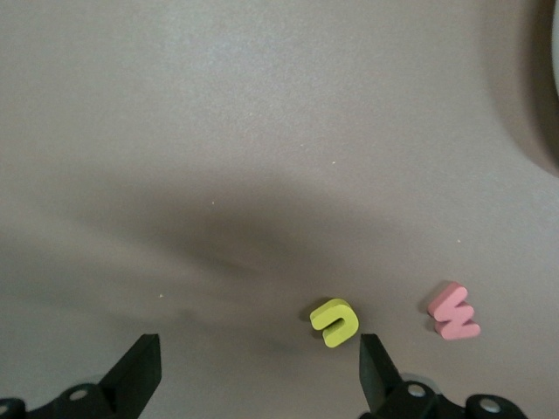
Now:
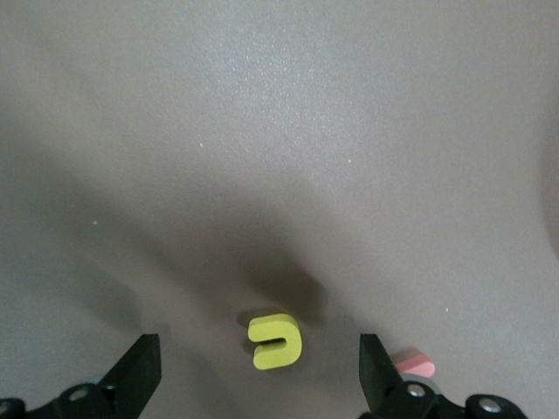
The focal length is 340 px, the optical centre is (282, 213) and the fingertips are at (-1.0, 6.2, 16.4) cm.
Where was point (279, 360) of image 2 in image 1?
[344, 334]
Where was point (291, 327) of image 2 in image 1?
[344, 307]
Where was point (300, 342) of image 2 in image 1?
[354, 316]
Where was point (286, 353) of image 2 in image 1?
[348, 328]
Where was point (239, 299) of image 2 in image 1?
[295, 302]
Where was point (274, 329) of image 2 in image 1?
[331, 314]
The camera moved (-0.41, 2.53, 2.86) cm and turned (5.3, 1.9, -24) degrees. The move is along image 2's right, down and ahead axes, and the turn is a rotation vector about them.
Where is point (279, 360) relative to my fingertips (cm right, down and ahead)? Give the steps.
Same point in image 1: (344, 334)
Lens distortion: small
Without the rotation = (344, 334) rotated by (-5.3, -1.9, 24) degrees = (272, 383)
Shift in y = 383 - 360 = 23 px
Pixels from centre = 383 - 213 = 170 px
Depth = (focal length * move down - pixels from centre * move ahead) / shift = (340 * 2.53 - 170 * 2.86) / 23 = (860.2 - 486.2) / 23 = 374 / 23 = 16.3 cm
Right of the camera = (x - centre x) * depth / focal length = (279 - 282) * 16.3 / 340 = -0.1 cm
Down from the camera = (y - centre y) * depth / focal length = (360 - 213) * 16.3 / 340 = 7.0 cm
Offset = (right, down, depth) - fingertips = (-0.1, 7.0, 16.3) - (-1.0, 6.2, 16.4) = (0.9, 0.8, -0.1) cm
Is that point where the fingertips would close? yes
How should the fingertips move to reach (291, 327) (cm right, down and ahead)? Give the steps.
Same point in image 1: (344, 307)
Lens distortion: small
Without the rotation = (344, 307) rotated by (-5.3, -1.9, 24) degrees = (283, 356)
Shift in y = 356 - 327 = 29 px
Pixels from centre = 356 - 213 = 143 px
Depth = (focal length * move down - pixels from centre * move ahead) / shift = (340 * 2.53 - 143 * 2.86) / 29 = (860.2 - 408.98) / 29 = 451.22 / 29 = 15.6 cm
Right of the camera = (x - centre x) * depth / focal length = (291 - 282) * 15.6 / 340 = 0.4 cm
Down from the camera = (y - centre y) * depth / focal length = (327 - 213) * 15.6 / 340 = 5.2 cm
Offset = (right, down, depth) - fingertips = (0.4, 5.2, 15.6) - (-1.0, 6.2, 16.4) = (1.4, -1.0, -0.8) cm
Is that point where the fingertips would close? yes
